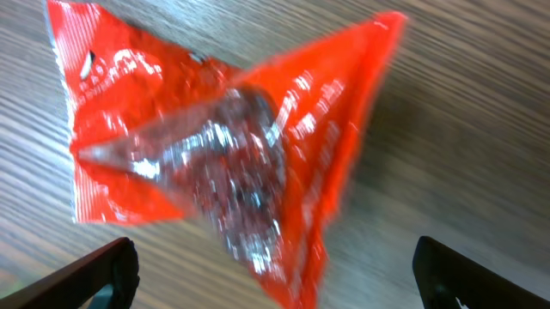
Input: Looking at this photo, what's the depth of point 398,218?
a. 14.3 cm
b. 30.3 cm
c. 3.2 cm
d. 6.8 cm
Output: a.
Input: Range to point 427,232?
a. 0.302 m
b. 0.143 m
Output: b.
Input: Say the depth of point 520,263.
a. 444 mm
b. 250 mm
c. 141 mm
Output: c.
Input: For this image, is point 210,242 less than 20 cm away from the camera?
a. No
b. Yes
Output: b.
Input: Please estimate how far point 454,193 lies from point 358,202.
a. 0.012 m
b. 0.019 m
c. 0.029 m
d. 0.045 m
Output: d.
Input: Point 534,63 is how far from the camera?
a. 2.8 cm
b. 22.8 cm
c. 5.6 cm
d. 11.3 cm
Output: d.
